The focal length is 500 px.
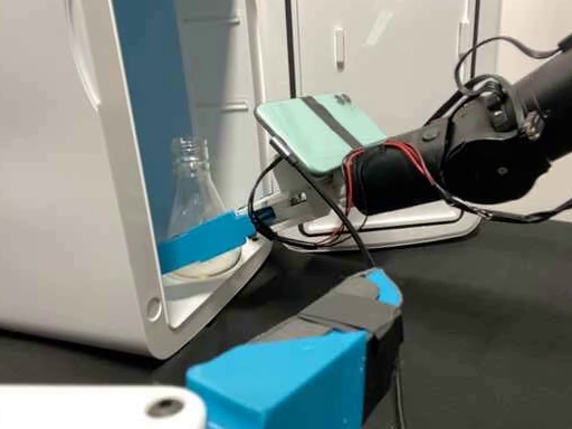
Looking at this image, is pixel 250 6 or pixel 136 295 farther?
pixel 250 6

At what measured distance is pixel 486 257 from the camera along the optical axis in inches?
22.84

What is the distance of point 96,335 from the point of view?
0.41 m

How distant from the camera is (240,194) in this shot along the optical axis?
23.49 inches

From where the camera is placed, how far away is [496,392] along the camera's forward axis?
36.2cm

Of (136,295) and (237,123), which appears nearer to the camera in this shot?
(136,295)

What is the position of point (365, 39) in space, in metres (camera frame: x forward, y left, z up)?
(0.554, -0.087, 0.190)

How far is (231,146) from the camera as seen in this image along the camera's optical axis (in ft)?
1.90

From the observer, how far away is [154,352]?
0.40m

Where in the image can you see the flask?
(197, 205)

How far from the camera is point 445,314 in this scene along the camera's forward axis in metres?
0.47

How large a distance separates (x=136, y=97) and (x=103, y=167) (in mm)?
182

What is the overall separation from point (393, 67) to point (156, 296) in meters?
0.36

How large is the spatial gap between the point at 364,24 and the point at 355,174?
226 millimetres

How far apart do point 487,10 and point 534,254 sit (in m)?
0.28

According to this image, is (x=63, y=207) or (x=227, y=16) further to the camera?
(x=227, y=16)

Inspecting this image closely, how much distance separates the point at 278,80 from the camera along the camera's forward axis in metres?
0.56

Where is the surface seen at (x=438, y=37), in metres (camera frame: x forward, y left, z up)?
(0.558, -0.168, 0.195)
